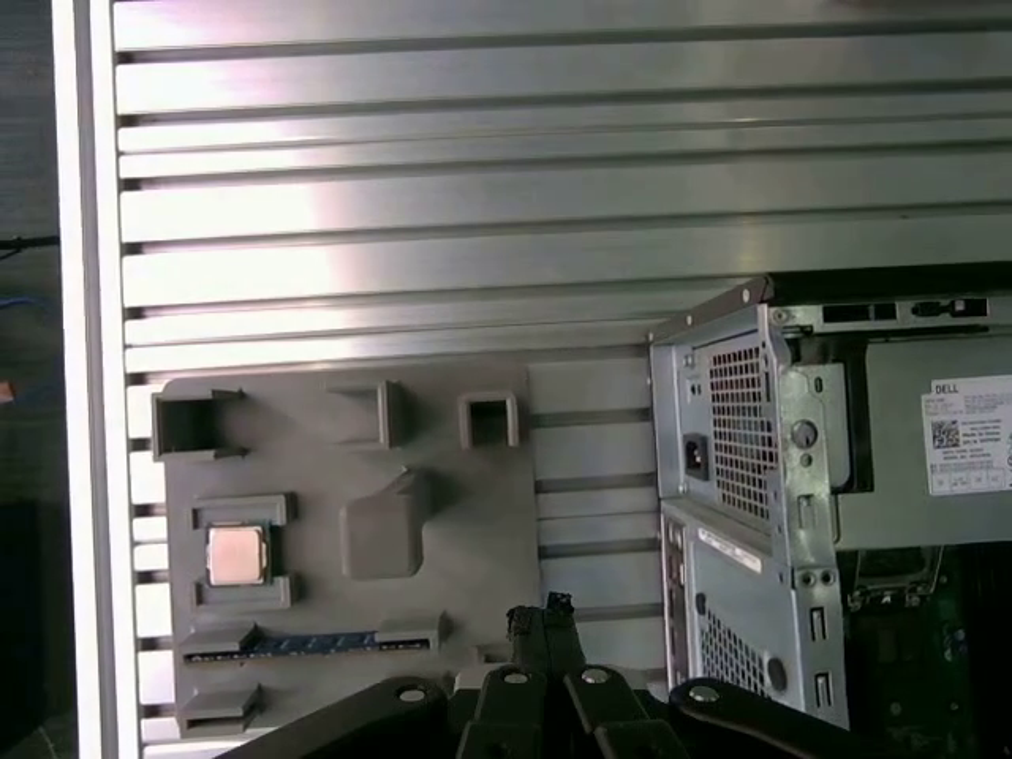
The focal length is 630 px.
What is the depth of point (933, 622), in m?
0.37
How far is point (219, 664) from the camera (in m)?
0.36
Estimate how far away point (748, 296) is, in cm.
23.2
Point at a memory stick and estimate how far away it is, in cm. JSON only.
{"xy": [309, 642], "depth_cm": 35.7}
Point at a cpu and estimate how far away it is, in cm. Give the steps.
Pixel: (234, 554)
Opposite edges: (207, 555), (268, 555)
Size in the image = 268 − 207 = 61 px
True size ≈ 3.4 cm
Depth = focal length × true size / size in the image = 630 × 3.4 / 61 = 35.1 cm
